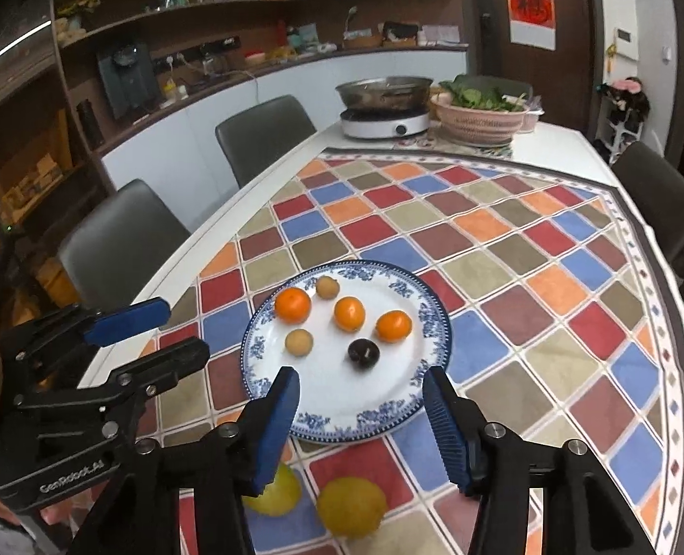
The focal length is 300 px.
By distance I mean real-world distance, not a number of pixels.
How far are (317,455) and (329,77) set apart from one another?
202.7 centimetres

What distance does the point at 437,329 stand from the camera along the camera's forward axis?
0.277 meters

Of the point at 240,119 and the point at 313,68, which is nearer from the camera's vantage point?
the point at 240,119

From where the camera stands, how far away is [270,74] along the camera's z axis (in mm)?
1201

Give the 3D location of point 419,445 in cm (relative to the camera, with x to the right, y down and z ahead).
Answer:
(6.3, 13.8, 21.1)

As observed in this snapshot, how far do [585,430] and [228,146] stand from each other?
968 mm

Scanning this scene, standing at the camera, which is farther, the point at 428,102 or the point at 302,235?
the point at 428,102

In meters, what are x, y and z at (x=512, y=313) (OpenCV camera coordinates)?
(0.185, 0.037, 0.284)

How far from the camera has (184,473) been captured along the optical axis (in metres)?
0.060

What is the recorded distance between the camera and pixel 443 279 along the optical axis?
337 millimetres

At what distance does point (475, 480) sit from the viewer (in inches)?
2.34

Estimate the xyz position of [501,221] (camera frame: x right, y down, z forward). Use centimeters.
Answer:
(23.9, -8.8, 39.7)

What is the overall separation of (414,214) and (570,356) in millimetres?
301

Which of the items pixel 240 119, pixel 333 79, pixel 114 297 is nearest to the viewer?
pixel 114 297

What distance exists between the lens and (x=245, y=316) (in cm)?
35.4

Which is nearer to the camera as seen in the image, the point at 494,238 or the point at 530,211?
the point at 494,238

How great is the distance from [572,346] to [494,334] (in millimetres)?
92

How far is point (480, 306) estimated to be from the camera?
29.9 cm

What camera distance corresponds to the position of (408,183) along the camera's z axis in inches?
20.35

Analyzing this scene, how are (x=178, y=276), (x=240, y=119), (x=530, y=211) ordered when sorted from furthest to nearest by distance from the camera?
1. (x=240, y=119)
2. (x=178, y=276)
3. (x=530, y=211)

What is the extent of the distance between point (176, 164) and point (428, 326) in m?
1.057

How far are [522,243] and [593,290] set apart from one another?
123 millimetres

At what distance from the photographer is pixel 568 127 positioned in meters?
1.512
